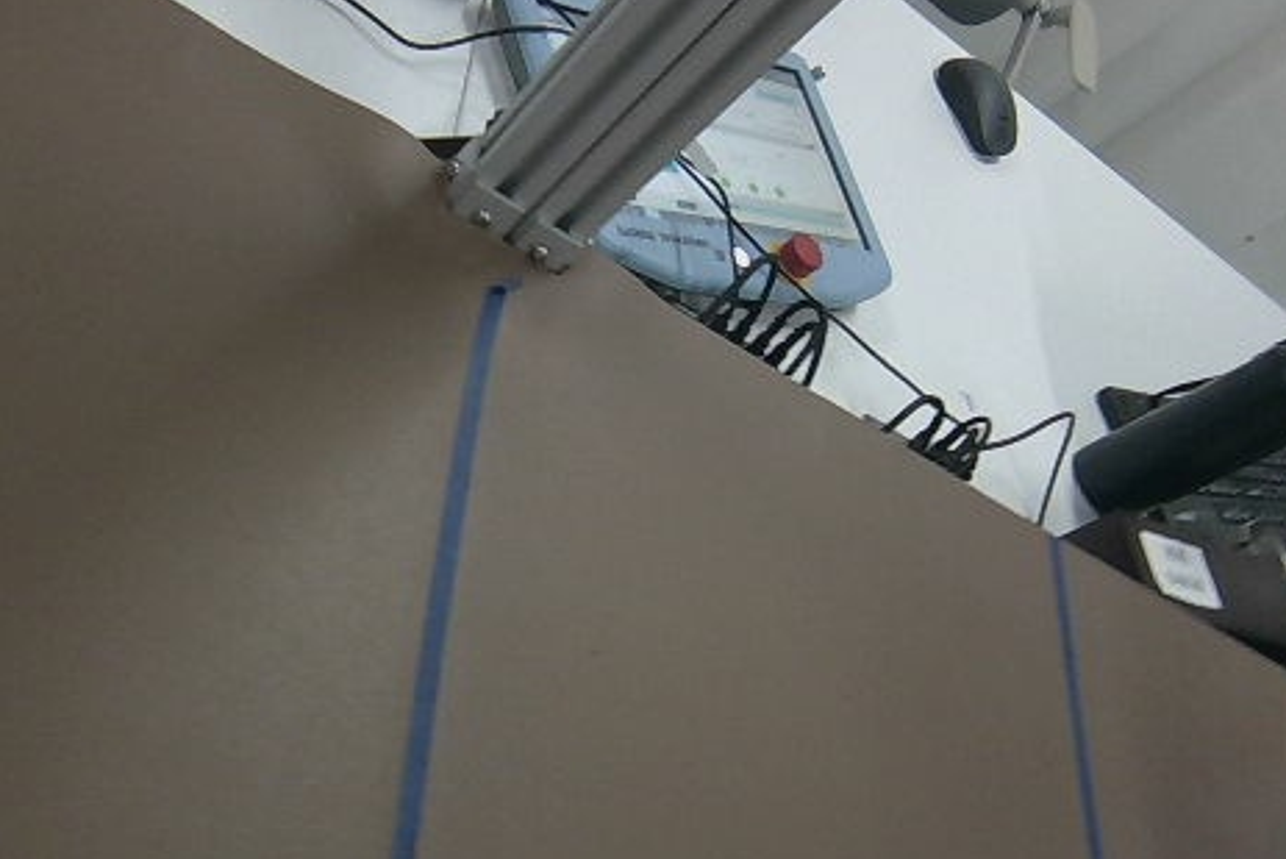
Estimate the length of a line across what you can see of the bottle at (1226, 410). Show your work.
Physical size ~ 6.6 cm
Edge pixels: (1211, 379), (1251, 459)
Size in the image = sqrt((1251 - 1211)**2 + (459 - 379)**2) = 89 px
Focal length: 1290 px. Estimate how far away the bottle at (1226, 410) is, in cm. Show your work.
Distance from the camera = focal length * physical size / size in the image = 1290 * 6.6 / 89 = 95.7 cm
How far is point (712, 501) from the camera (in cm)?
61.1
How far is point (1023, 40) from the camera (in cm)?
200.0
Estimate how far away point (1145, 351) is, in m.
1.235
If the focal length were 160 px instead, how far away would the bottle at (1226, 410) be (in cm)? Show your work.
Distance from the camera = focal length * physical size / size in the image = 160 * 6.6 / 89 = 11.9 cm
